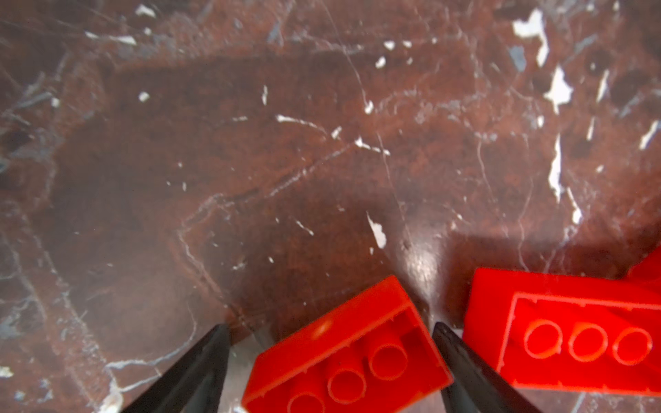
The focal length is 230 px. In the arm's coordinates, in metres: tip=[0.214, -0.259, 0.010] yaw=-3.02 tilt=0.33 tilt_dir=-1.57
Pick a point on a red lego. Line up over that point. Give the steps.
Red lego: at (563, 333)
Where the gripper would land: (327, 339)
Offset right in the image ≈ 0.079 m
Offset up in the image ≈ 0.012 m
Image right, in the arm's axes = (cos(yaw), sin(yaw)) = (cos(-3.02), sin(-3.02)) = (-0.993, -0.121)
Image up, in the arm's axes = (-sin(yaw), cos(yaw)) = (0.121, -0.993)
Move = offset right × image right + offset up × image up = 0.079 × (-0.993, -0.121) + 0.012 × (0.121, -0.993) = (-0.077, -0.021) m
Target = tip + move = (0.214, -0.259) + (-0.077, -0.021) = (0.137, -0.280) m
Length of the move = √((-0.077)² + (-0.021)²) = 0.080 m
Lined up before the move (within 0.02 m)? 0.080 ≥ 0.02, so no
